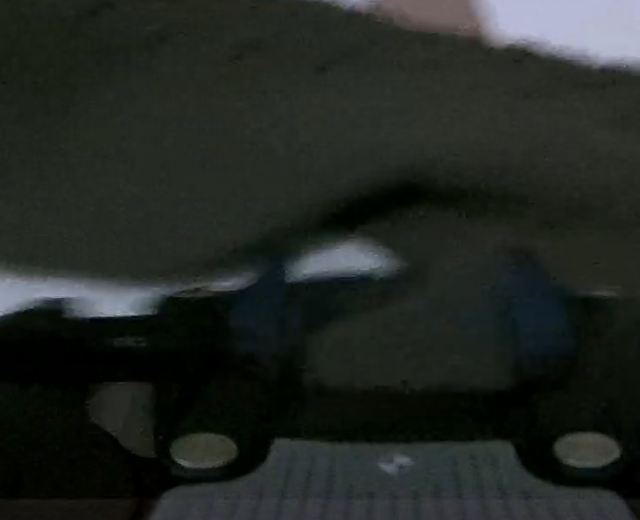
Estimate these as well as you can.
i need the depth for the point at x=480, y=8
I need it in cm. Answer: 28.3 centimeters
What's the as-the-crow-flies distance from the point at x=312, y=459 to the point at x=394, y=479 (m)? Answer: 0.009 meters
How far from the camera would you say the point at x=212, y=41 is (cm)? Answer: 24.0 centimeters
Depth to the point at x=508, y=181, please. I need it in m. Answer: 0.192 meters
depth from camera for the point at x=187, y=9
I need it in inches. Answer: 9.7 inches
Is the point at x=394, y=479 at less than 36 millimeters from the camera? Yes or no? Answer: no
